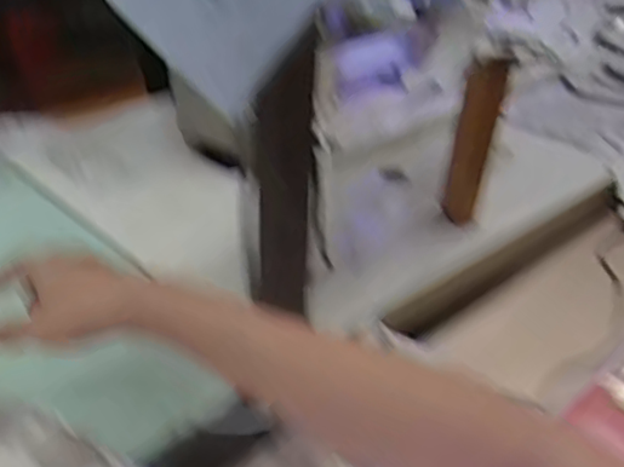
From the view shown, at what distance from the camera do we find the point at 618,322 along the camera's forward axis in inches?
30.85

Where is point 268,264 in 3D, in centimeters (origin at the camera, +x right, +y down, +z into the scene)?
(-3.0, 2.1, 52.1)

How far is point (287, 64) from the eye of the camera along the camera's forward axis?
1.481 ft

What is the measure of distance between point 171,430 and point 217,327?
8.47 inches

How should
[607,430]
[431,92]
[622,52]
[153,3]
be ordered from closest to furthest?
[153,3]
[607,430]
[431,92]
[622,52]

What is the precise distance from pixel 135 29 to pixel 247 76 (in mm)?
86

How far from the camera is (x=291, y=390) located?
0.362 meters

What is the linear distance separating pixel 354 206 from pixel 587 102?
45.0 centimetres

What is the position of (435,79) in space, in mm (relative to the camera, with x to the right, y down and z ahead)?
(173, -216, 1087)

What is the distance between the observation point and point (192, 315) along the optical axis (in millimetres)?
386

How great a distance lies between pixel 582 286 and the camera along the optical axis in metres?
0.807

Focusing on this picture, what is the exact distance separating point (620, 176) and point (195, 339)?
71.8 centimetres

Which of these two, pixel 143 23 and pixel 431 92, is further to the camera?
pixel 431 92

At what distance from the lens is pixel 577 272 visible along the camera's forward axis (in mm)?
812

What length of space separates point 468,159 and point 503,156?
22.8cm

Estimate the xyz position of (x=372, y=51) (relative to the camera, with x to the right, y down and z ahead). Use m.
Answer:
(0.103, -0.309, 1.314)

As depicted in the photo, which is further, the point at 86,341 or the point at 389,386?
the point at 86,341

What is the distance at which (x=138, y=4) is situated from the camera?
1.557 ft

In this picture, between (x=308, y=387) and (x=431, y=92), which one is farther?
(x=431, y=92)

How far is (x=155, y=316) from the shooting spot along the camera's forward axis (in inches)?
15.69

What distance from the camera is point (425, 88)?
43.46 inches

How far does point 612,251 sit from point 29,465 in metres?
0.621

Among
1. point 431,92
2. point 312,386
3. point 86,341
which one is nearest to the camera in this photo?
point 312,386
